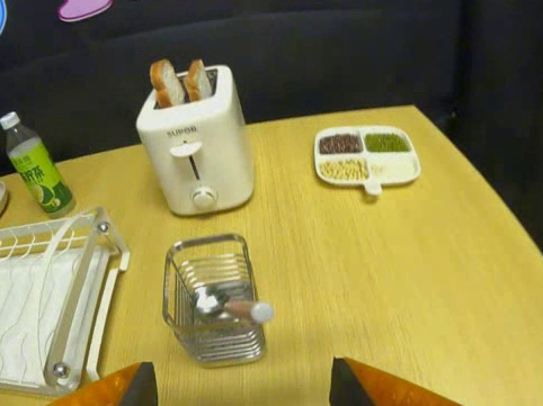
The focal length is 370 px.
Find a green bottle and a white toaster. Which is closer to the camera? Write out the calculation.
Green bottle: at (30, 156), depth ≈ 47.5 cm
White toaster: at (195, 132), depth ≈ 39.9 cm
Comparison: 39.9 < 47.5
Closer to the camera: white toaster
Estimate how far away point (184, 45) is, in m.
0.631
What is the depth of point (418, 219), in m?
0.405
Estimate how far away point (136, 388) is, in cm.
11.5
